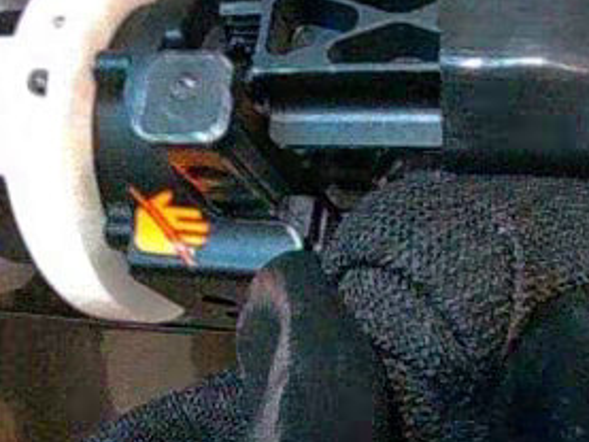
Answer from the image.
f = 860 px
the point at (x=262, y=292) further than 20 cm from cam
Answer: no
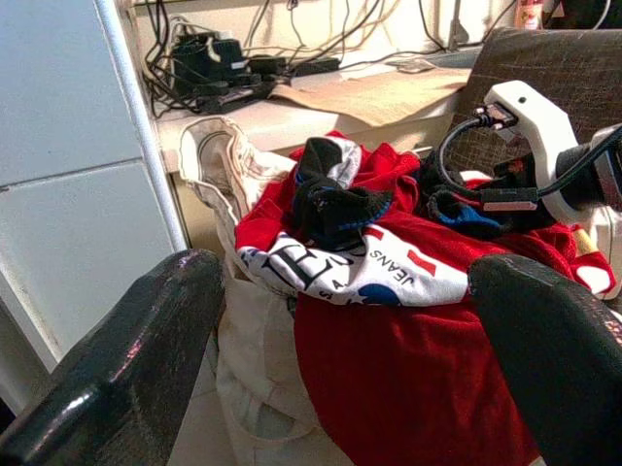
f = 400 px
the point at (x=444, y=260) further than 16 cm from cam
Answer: yes
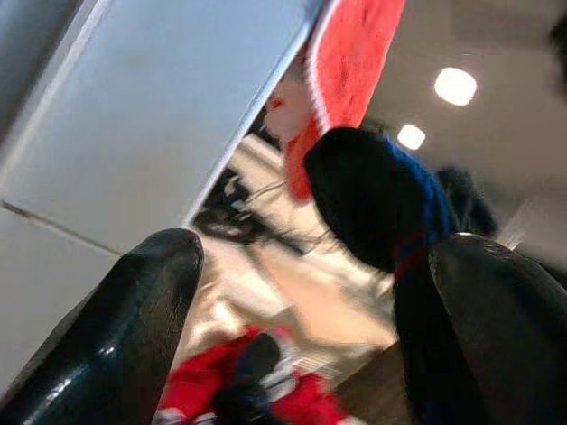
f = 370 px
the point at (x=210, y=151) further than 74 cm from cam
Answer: no
